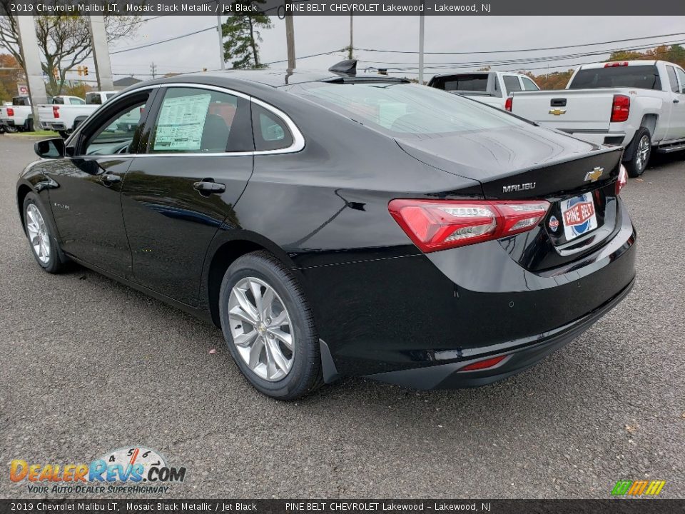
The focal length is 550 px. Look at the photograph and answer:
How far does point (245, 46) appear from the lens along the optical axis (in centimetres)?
4581

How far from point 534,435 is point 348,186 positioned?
53.2 inches

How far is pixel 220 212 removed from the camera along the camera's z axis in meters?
2.70

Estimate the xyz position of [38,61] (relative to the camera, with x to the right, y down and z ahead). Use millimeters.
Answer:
(-15811, -10139, 28672)

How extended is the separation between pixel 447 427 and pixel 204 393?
3.99ft

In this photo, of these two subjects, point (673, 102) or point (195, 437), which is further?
point (673, 102)

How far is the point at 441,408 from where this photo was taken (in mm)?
2637

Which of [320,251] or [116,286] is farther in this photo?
[116,286]

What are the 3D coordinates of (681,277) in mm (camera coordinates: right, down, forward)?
(2617, 157, 4266)

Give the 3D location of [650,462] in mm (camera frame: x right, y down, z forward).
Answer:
(1231, 823, 2207)

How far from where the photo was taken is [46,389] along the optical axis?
2.85m

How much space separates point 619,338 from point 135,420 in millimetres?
2703

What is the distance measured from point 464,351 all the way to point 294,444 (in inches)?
34.1

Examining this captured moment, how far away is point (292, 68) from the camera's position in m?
3.33

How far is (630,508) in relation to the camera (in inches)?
78.3

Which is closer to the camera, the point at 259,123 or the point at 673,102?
the point at 259,123

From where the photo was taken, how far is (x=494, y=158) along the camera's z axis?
2262 millimetres

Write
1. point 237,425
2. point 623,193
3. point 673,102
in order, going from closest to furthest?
point 237,425
point 623,193
point 673,102

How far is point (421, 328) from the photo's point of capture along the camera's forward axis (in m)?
2.12

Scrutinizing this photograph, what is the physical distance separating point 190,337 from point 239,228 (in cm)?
118

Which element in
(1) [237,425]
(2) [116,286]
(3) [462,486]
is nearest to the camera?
(3) [462,486]

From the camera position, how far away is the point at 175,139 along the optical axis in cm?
320

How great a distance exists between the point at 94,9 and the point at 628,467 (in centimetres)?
3512
